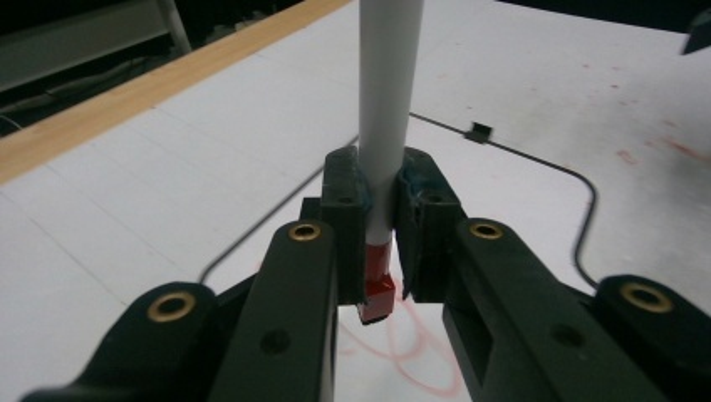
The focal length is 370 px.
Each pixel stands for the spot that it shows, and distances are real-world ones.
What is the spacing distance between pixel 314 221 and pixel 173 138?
0.250m

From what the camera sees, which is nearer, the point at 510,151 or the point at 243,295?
the point at 243,295

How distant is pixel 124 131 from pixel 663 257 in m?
0.379

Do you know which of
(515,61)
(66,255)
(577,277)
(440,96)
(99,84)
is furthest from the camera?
(99,84)

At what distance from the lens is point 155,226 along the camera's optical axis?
0.223 meters

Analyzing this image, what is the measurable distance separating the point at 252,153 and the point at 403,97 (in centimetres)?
20.4

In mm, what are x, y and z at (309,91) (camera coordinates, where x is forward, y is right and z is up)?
(328, -42, 100)

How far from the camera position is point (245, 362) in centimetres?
4.8

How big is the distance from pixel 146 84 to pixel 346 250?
0.390 m

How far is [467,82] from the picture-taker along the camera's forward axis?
1.098 feet

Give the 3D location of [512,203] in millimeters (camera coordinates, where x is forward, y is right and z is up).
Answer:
(226, 97, -1)

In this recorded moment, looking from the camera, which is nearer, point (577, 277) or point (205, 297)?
point (205, 297)

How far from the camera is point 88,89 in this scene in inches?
56.76

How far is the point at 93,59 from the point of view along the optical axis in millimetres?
1403

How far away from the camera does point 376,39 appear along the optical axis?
0.251 ft

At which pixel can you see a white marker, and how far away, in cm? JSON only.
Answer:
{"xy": [388, 101], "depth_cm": 8.5}

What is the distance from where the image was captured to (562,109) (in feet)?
0.990

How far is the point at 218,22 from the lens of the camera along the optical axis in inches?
63.24
